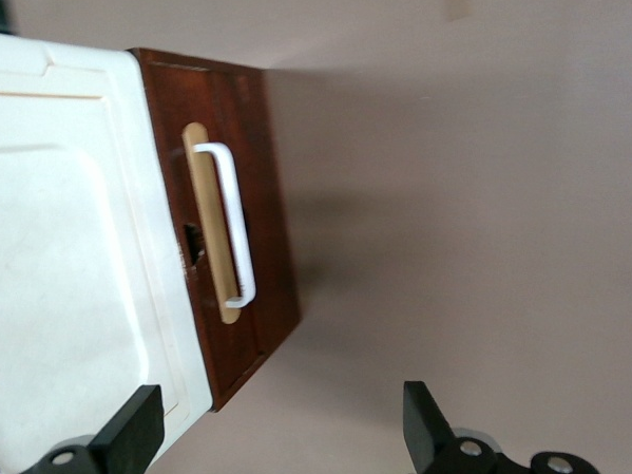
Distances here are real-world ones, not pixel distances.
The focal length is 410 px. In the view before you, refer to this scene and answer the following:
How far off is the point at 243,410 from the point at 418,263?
1.360 feet

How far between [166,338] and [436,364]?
13.64 inches

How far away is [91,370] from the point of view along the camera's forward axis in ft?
0.966

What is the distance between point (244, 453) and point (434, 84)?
0.676 m

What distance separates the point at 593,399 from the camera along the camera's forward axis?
0.468m

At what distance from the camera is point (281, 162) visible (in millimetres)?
536

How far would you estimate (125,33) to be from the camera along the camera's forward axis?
575 millimetres

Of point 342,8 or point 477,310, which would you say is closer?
point 342,8

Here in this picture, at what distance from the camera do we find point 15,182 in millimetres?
249

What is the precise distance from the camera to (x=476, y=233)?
466 mm

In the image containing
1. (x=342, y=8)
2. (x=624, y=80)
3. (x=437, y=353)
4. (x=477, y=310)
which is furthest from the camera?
(x=437, y=353)

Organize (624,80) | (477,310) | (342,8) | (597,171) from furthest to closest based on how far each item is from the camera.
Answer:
1. (477,310)
2. (342,8)
3. (597,171)
4. (624,80)

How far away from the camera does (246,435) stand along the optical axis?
715mm

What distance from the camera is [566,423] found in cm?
48.8

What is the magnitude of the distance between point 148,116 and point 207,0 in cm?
26.1

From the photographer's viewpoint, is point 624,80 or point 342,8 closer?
point 624,80

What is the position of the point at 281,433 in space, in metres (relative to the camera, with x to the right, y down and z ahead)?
(-0.058, 0.328, 0.679)

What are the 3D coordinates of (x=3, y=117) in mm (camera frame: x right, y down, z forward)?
(-188, -72, 243)

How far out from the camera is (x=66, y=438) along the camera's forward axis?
0.912ft

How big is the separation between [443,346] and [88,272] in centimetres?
41.6

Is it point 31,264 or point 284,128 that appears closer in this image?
point 31,264

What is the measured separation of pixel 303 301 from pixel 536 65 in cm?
39.5

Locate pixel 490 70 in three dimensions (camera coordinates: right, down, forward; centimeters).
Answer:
(17.6, -16.9, 41.5)
